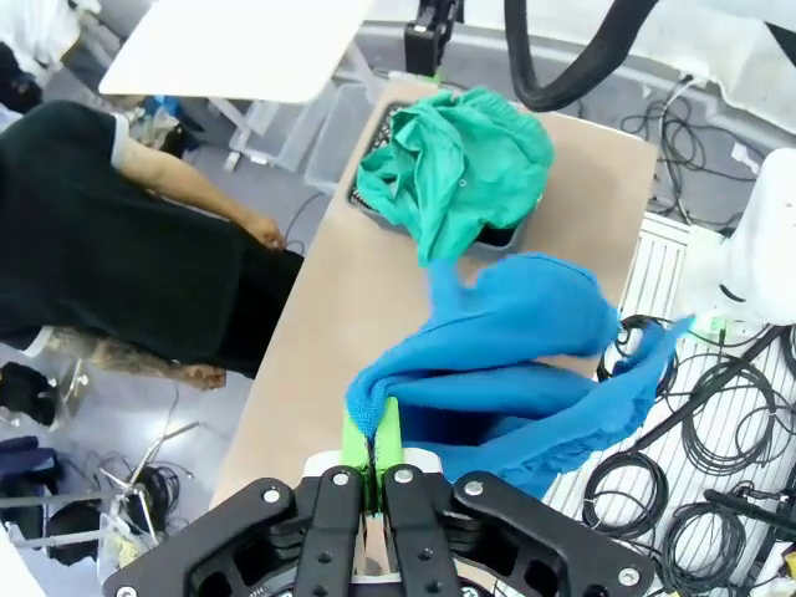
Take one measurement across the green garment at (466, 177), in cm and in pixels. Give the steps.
Real size ≈ 22.6 cm
Opposite edges: (405, 108), (510, 227)
Size in pixels = √((510 - 405)² + (227 - 108)²) = 159 px
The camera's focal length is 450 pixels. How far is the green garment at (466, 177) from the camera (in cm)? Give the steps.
Distance from the camera = focal length × real size / size in pixels = 450 × 22.6 / 159 = 64.0 cm
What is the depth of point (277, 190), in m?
2.110
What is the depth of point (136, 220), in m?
0.707
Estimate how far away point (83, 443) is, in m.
2.226
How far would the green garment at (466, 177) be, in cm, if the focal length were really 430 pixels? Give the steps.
Distance from the camera = focal length × real size / size in pixels = 430 × 22.6 / 159 = 61.1 cm
